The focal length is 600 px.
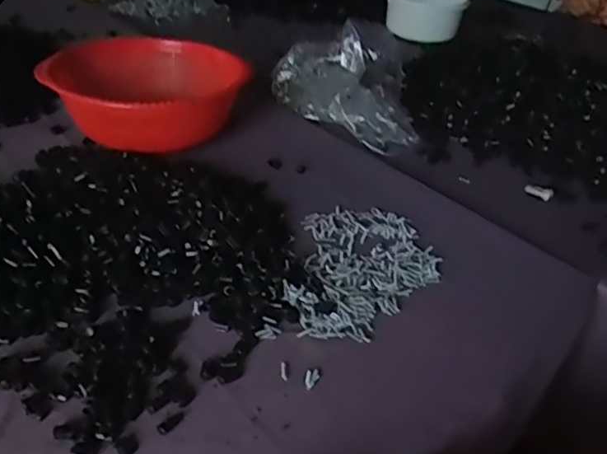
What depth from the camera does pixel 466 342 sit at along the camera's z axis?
55.8cm

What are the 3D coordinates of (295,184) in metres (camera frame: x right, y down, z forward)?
(-0.010, -0.052, 0.738)

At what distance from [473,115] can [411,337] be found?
0.486m

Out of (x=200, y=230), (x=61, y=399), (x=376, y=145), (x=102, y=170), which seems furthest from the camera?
(x=376, y=145)

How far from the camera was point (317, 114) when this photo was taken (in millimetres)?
888

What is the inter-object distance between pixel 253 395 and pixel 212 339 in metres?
0.068

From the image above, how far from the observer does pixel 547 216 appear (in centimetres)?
73.4

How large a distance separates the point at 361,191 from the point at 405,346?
0.233 meters

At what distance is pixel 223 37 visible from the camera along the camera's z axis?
3.962 feet

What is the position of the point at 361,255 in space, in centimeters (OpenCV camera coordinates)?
(6.0, 3.0, 62.6)

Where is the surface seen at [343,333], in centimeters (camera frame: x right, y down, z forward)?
(3.5, 9.4, 53.5)

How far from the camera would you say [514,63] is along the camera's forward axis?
0.985 metres

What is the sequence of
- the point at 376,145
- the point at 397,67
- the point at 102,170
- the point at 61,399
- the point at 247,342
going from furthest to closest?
the point at 397,67 → the point at 376,145 → the point at 102,170 → the point at 247,342 → the point at 61,399

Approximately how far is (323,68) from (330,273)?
457 millimetres

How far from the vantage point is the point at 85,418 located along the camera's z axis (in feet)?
1.434

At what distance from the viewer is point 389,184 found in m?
0.725

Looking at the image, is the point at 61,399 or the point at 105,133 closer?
the point at 61,399

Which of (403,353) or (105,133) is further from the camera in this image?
(105,133)

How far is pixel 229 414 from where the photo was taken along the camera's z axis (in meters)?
0.459

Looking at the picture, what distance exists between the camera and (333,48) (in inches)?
35.59

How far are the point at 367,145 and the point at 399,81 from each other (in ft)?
0.572

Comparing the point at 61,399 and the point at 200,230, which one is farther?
the point at 200,230

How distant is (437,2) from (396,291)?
0.645 metres
